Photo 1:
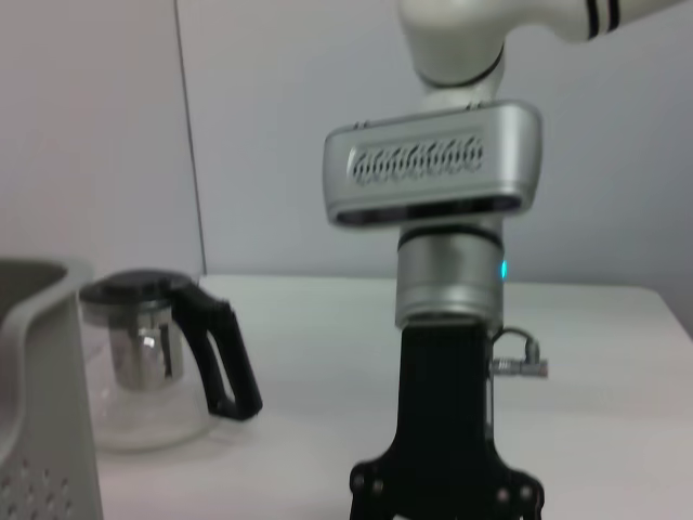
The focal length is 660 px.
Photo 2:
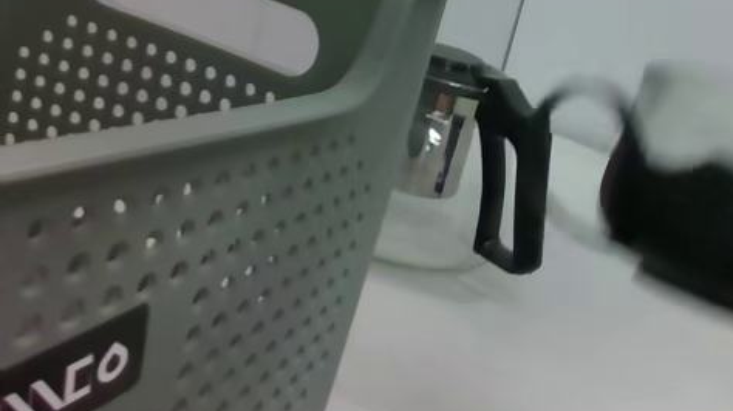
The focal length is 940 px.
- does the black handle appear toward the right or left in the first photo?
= left
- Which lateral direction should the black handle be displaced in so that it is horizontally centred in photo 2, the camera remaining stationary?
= left
